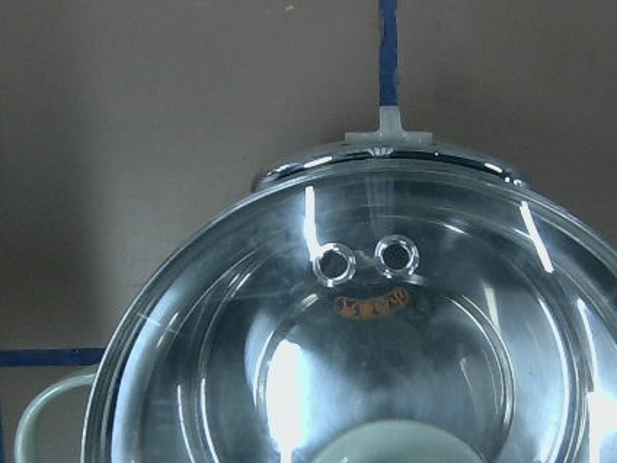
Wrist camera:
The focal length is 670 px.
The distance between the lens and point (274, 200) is 258 millimeters.
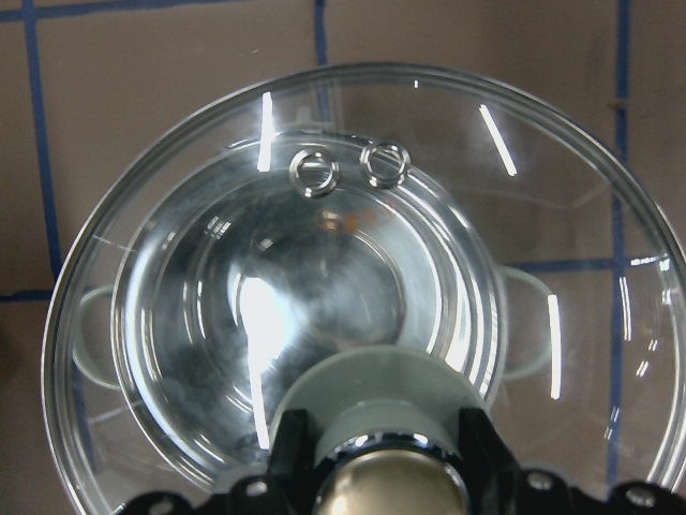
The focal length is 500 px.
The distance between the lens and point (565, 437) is 434 millimeters.
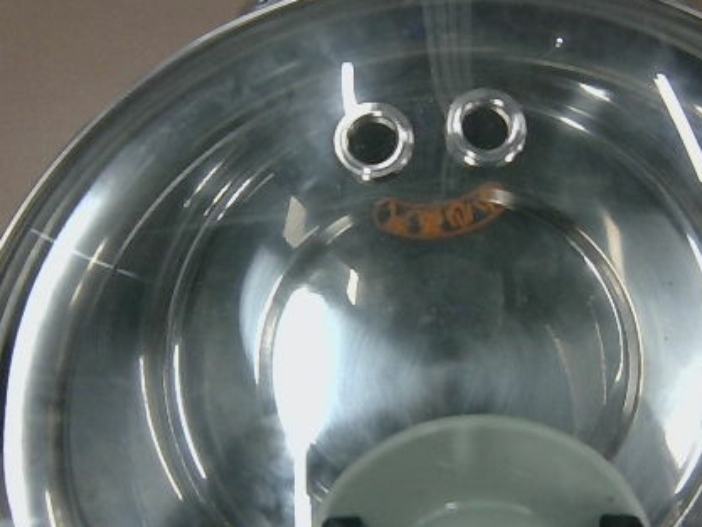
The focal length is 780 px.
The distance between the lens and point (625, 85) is 179 millimeters.
